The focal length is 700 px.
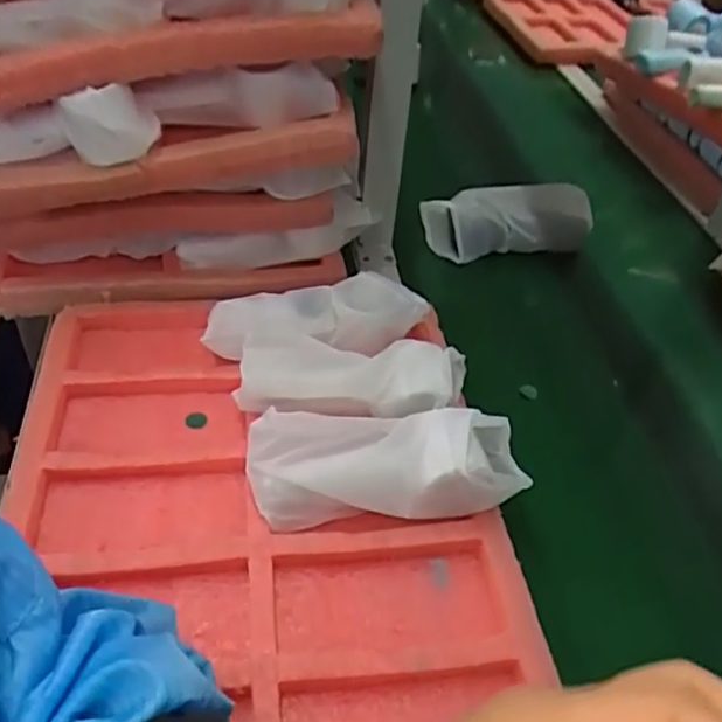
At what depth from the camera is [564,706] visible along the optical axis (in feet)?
0.589

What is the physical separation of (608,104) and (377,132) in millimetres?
631

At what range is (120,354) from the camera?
2.012 feet

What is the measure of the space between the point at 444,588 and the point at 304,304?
10.31 inches

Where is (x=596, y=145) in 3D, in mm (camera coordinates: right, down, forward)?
(382, -349, 1129)

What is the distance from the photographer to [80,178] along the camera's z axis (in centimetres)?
53.1

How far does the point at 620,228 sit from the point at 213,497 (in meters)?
0.768

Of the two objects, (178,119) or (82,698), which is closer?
(82,698)

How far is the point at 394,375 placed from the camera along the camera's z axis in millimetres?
521

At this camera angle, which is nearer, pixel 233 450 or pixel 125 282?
pixel 233 450

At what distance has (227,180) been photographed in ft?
1.890

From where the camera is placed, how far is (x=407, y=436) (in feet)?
1.579

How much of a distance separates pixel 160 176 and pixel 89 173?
2.08 inches

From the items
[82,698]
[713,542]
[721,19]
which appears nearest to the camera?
[82,698]

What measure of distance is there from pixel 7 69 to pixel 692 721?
550mm

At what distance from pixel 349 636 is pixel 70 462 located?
0.232 metres

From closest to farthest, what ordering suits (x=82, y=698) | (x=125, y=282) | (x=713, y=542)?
1. (x=82, y=698)
2. (x=125, y=282)
3. (x=713, y=542)

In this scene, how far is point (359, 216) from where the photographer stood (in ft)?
2.159

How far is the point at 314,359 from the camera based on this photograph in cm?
52.4

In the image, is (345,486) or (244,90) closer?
(345,486)

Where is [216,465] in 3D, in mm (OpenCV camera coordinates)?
(-105, 76, 504)

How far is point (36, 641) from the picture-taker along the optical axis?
0.293m

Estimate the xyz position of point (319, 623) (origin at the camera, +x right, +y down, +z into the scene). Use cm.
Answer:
(-2.6, 16.2, 43.0)
